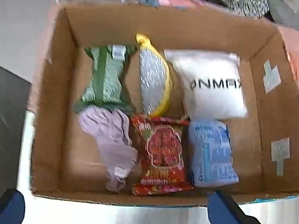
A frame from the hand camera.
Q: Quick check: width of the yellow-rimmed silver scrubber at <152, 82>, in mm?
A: 47 mm
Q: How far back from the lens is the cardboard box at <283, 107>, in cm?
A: 29.4 cm
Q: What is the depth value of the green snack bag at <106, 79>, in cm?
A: 33.8 cm
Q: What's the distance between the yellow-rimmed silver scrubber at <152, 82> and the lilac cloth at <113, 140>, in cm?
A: 10.9 cm
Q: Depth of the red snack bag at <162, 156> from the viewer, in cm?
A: 31.9 cm
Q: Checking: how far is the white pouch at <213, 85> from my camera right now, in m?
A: 0.319 m
